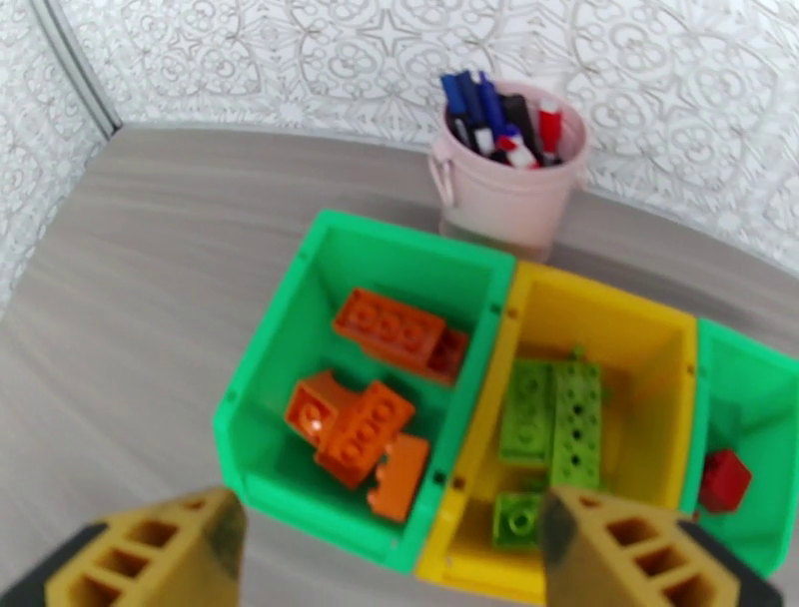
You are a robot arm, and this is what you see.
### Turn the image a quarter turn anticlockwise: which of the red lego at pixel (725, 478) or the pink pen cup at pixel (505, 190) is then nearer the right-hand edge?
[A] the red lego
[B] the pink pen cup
[A] the red lego

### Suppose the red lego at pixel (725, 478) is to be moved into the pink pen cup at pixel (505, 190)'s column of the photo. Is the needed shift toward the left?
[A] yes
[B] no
[A] yes

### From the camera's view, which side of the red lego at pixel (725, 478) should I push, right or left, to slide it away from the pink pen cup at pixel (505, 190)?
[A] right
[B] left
[B] left

